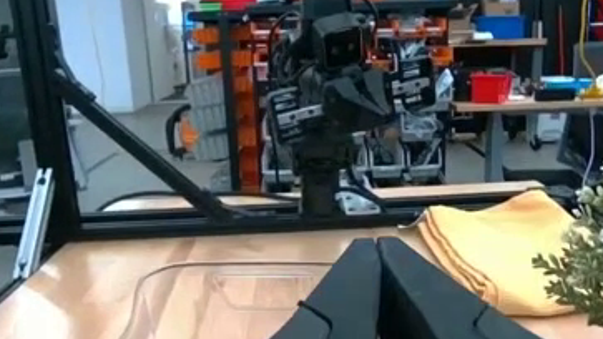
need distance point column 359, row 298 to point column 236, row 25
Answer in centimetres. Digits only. 234.0
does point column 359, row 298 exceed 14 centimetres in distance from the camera No
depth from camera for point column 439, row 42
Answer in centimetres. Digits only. 203.9
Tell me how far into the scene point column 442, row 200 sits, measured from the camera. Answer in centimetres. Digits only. 78.0
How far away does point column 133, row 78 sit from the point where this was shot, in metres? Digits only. 4.437
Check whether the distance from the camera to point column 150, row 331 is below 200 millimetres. No
